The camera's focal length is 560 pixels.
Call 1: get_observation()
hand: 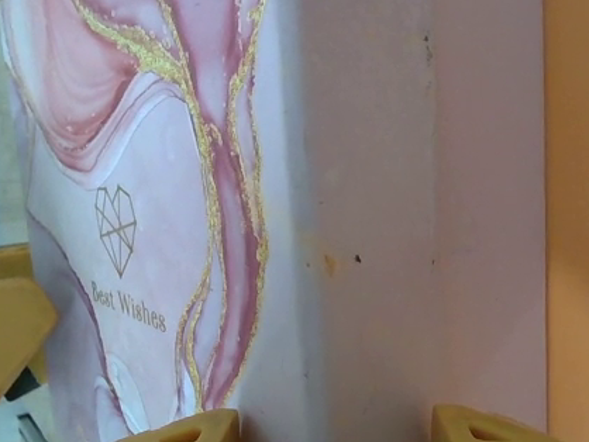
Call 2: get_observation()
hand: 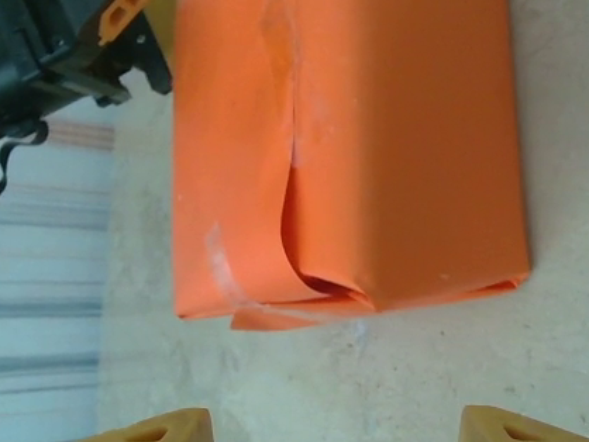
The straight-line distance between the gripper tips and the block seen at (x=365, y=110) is 8.5 centimeters.
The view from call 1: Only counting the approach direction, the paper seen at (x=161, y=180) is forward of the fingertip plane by 2.9 centimeters.
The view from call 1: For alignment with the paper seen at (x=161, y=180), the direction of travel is left.
